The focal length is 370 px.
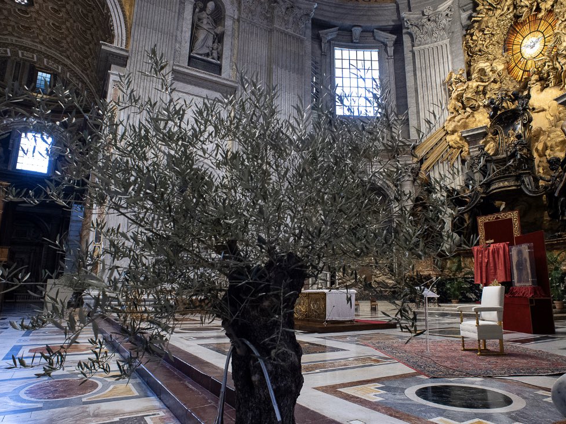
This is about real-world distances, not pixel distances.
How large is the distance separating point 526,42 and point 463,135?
10.7 ft

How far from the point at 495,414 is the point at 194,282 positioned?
6.72 feet

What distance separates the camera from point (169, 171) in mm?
1154

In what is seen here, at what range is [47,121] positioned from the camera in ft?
3.87

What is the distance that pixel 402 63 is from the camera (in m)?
15.7

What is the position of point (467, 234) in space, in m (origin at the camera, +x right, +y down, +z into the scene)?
(5.41, 0.67, 10.73)

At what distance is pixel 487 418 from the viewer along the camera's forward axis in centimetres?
202

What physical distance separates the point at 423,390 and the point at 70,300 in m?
2.43

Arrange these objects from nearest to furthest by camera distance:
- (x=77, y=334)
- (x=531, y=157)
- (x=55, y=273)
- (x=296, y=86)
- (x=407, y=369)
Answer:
(x=77, y=334) → (x=55, y=273) → (x=407, y=369) → (x=531, y=157) → (x=296, y=86)

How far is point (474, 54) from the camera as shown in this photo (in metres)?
12.7

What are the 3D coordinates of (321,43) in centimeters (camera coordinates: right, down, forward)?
(168, -727, 1598)

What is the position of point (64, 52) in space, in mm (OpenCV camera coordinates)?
(-7798, -5717, 13679)

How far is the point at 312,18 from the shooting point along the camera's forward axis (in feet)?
51.8

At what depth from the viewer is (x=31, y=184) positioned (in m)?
17.4

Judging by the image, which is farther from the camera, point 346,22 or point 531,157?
point 346,22

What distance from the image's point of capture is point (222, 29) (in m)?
12.1

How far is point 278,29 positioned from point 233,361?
1401 cm

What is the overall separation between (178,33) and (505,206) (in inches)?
429

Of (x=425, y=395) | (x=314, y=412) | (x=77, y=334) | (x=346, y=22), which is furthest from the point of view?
(x=346, y=22)

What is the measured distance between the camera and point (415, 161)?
117 cm

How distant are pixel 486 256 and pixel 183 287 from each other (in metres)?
7.85

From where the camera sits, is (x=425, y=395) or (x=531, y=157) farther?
(x=531, y=157)

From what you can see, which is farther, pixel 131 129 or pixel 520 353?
pixel 520 353
